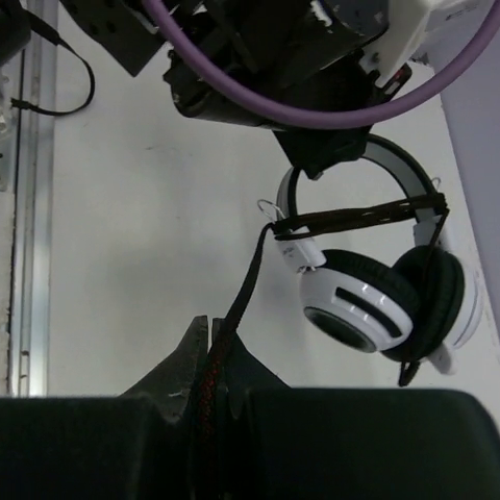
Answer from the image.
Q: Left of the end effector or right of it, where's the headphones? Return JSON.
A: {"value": "right"}
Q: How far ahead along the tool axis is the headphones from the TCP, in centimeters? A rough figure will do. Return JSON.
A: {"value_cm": 10}
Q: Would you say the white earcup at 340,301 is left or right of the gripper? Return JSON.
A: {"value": "right"}
